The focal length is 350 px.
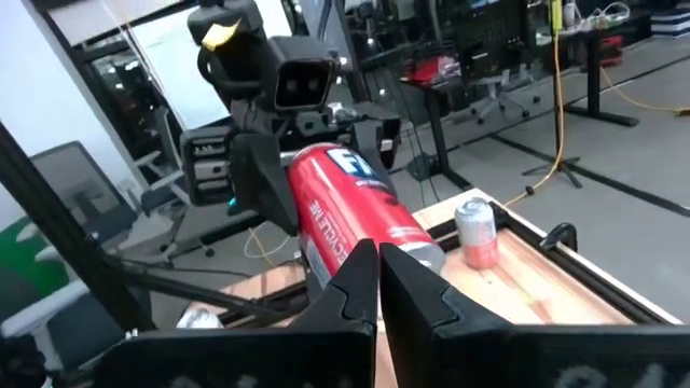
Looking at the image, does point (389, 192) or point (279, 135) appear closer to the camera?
point (389, 192)

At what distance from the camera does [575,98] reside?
336.4 cm

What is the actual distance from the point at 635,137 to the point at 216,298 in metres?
3.02

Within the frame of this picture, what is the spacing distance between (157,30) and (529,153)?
3.12 metres

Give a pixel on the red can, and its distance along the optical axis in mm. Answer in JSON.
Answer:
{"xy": [350, 220], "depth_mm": 185}

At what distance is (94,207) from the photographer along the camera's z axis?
268.6 cm

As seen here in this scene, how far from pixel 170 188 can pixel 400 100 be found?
2376 millimetres

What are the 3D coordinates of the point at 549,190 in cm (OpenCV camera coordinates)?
(128.7, -2.2, 226.3)

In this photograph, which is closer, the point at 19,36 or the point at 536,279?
the point at 536,279

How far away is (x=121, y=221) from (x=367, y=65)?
8.802 ft

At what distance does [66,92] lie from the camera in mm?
2844

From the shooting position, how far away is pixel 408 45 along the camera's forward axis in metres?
3.54

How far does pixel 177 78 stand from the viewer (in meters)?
2.89

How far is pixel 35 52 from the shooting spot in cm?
272.4

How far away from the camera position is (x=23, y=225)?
2.42 metres

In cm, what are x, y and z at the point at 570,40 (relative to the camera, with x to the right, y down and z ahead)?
(151.3, -105.9, 238.7)

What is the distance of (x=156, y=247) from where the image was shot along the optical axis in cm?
300.6
